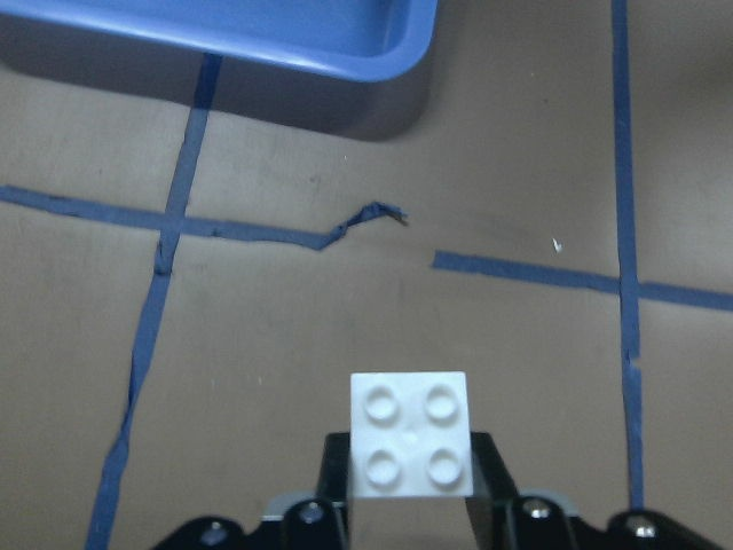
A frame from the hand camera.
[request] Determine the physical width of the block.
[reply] 1.2in
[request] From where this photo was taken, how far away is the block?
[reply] 5.6in
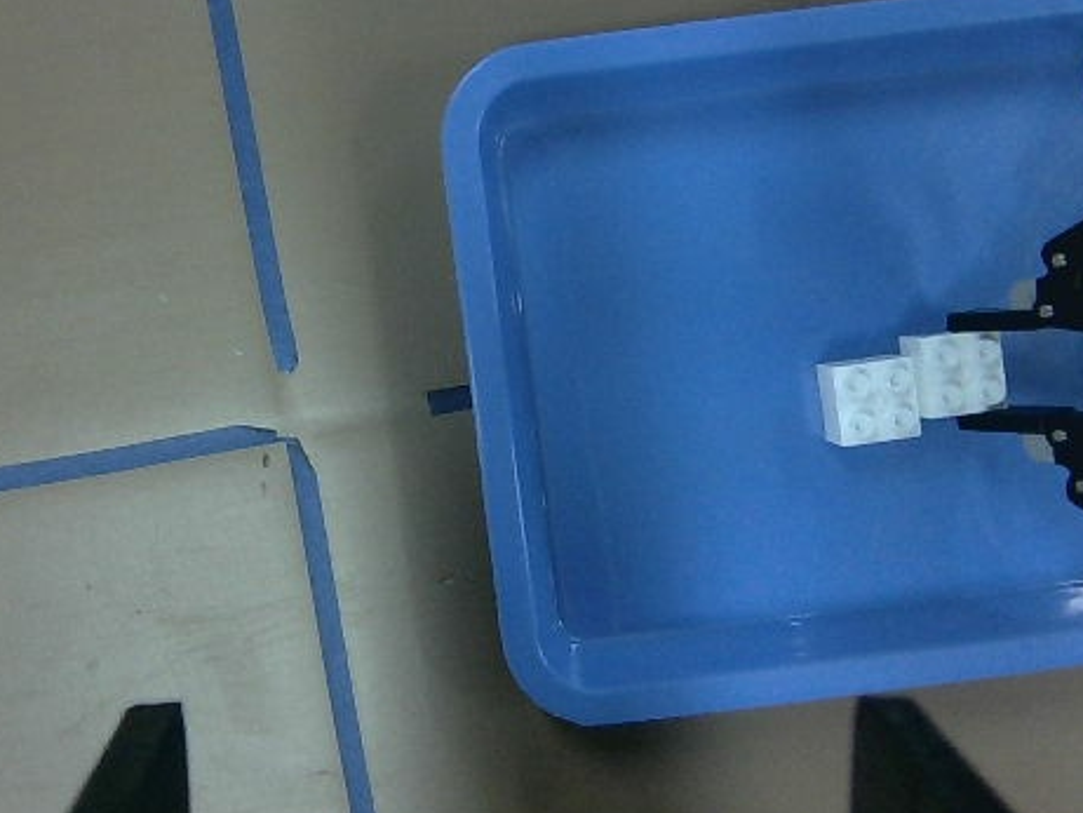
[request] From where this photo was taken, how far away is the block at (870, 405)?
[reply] 17.0in
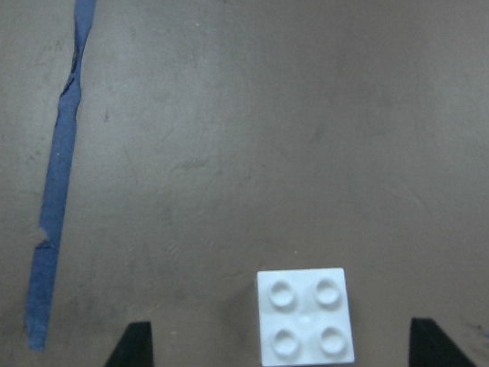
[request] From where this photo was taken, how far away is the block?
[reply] 5.8in
